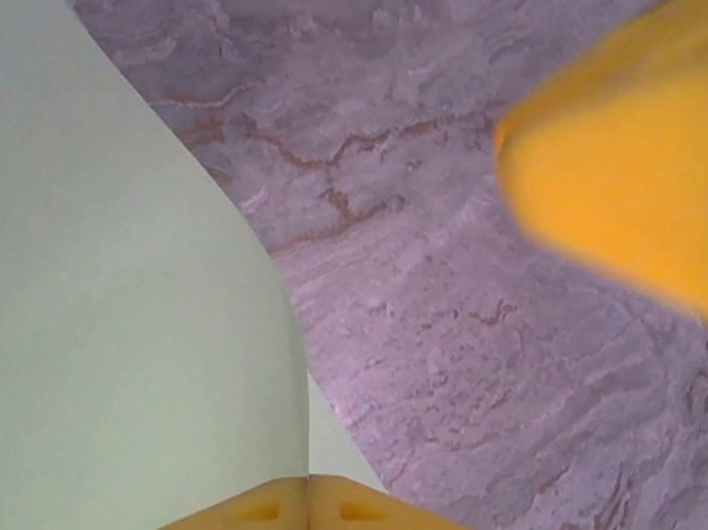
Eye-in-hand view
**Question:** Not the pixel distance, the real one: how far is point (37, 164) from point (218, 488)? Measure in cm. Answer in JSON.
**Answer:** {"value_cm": 7.2}

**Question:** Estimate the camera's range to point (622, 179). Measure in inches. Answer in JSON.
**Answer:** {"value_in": 3.4}

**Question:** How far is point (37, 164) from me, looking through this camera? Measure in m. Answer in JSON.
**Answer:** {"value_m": 0.121}

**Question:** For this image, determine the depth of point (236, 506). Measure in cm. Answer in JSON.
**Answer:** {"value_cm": 8.0}

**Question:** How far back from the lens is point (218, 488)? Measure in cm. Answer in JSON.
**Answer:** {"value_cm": 13.6}

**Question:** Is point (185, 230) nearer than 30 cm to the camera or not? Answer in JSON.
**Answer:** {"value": true}

